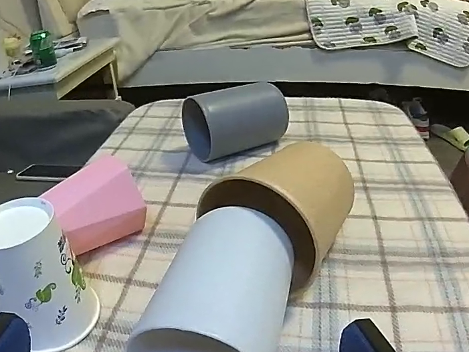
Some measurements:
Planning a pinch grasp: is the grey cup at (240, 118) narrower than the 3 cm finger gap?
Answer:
no
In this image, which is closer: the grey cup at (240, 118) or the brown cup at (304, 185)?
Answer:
the brown cup
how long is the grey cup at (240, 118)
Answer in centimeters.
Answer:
11.7 cm
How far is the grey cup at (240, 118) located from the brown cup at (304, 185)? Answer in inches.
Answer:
7.4 in
